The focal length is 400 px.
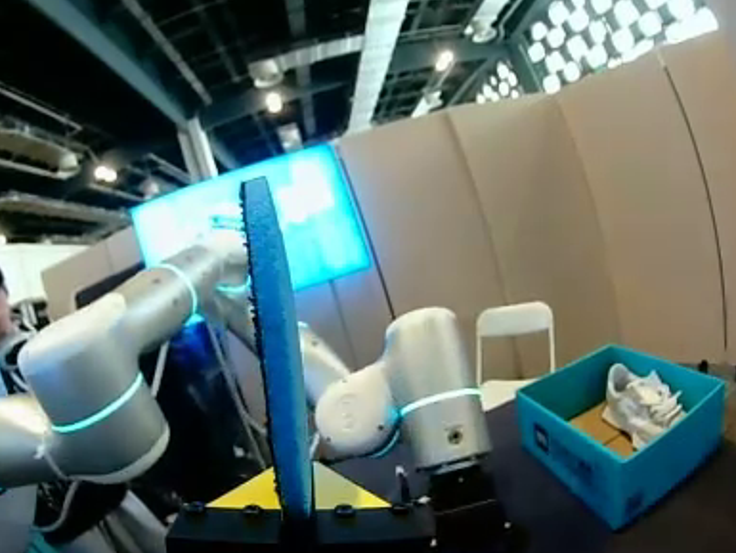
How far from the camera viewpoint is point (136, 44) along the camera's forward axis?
136.30 inches

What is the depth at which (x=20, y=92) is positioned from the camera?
2.699m

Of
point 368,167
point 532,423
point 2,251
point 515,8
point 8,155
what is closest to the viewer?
point 532,423

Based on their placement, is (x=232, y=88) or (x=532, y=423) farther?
(x=232, y=88)

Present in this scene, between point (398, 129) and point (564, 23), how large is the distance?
3.522m

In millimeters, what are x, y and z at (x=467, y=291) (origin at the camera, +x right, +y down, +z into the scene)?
(554, 77, 2193)

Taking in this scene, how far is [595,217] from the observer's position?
222.4 centimetres

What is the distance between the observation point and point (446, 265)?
2.176 m

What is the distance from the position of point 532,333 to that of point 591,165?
109.8 centimetres

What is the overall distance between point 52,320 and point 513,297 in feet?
10.061

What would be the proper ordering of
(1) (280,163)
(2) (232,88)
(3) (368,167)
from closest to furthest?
(1) (280,163), (3) (368,167), (2) (232,88)

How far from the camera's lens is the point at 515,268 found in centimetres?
220.0

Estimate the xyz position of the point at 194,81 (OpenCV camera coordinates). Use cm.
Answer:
(-210.9, -258.6, 441.5)

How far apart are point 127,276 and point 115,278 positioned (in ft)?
0.321

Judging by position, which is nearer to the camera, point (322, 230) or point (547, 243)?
point (322, 230)

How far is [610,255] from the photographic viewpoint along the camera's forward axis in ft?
7.383

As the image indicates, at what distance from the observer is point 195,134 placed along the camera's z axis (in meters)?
4.894

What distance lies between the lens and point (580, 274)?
2.234m

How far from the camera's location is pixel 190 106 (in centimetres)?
489.5

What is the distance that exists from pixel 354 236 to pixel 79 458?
1.718 metres

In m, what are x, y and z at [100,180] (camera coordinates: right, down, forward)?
(-3.727, -1.483, 4.722)

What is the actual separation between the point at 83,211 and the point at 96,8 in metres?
3.284

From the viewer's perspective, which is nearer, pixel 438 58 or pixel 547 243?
pixel 547 243
